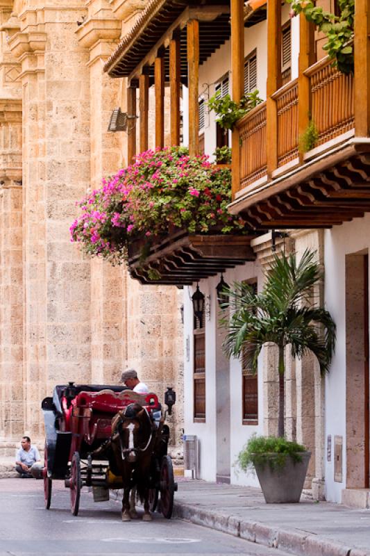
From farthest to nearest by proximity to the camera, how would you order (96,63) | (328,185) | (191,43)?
(96,63) → (191,43) → (328,185)

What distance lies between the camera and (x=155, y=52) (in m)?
24.6

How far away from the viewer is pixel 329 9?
19250 millimetres

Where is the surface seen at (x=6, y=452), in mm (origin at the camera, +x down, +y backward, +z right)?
(4211, -41094, -4320)

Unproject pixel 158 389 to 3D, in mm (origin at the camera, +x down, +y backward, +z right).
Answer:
(2016, -30703, -477)

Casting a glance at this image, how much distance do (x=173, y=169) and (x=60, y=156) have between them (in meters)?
13.8

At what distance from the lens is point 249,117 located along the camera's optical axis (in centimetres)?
1980

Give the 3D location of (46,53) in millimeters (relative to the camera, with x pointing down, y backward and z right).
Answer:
(-4770, -36156, -2943)

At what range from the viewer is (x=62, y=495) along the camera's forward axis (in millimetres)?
24281

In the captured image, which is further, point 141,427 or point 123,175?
point 123,175

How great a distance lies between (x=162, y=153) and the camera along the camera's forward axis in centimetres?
2270

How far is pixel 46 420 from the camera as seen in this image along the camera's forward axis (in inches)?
811

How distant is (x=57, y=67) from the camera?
36.0 metres

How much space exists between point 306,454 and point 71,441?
280cm

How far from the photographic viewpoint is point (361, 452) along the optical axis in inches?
757

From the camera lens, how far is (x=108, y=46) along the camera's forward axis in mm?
34031

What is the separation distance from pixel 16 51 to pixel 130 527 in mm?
22038

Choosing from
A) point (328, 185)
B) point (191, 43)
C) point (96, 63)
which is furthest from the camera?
point (96, 63)

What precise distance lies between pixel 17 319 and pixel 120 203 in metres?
19.8

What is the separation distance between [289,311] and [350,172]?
4.08m

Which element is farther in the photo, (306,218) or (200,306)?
(200,306)

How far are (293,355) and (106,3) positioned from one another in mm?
15552

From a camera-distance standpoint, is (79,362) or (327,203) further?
(79,362)
